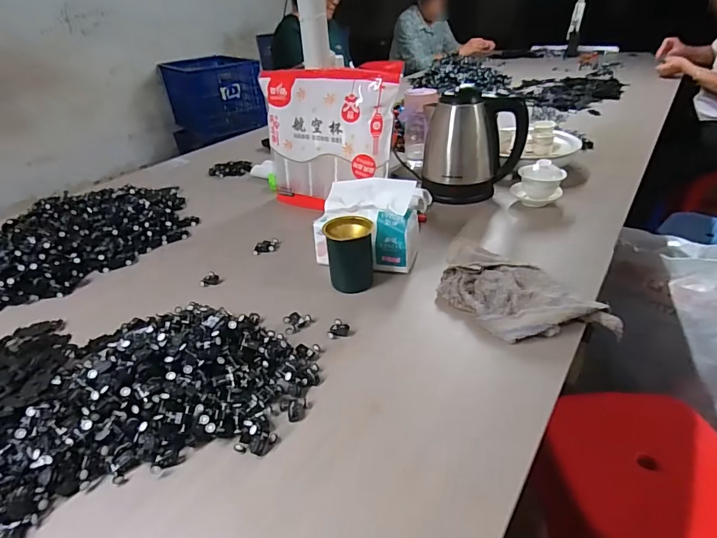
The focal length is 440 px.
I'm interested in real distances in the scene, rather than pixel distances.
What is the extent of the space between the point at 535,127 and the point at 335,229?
2.267 ft

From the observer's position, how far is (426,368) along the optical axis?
1.766ft

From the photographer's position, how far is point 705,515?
63.1 centimetres

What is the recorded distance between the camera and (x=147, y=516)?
0.42 m

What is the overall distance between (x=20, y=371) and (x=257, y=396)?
30.1 centimetres

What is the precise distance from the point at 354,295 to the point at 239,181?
1.938ft

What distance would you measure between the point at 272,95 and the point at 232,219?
0.877 ft

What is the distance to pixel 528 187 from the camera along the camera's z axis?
88.6 centimetres

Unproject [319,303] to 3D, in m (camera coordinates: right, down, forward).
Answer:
(-0.059, 0.054, 0.675)

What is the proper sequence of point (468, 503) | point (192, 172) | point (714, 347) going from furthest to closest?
point (192, 172)
point (714, 347)
point (468, 503)

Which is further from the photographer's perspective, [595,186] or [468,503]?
[595,186]

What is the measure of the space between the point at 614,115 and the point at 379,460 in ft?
4.83

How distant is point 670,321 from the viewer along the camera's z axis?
871 millimetres

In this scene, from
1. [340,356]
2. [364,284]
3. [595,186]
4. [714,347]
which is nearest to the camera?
[340,356]

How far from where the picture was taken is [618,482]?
2.233 feet

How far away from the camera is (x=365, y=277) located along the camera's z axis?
69.0 cm

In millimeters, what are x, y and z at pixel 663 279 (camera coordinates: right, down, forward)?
(627, 21, 903)

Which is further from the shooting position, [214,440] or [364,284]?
[364,284]

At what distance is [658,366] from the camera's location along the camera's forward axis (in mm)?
887

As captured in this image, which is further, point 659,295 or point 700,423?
point 659,295

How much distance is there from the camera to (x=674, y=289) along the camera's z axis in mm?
878

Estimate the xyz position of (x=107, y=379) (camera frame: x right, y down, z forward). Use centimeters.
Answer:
(-27.8, 12.2, 48.6)

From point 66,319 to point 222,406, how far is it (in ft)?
1.21
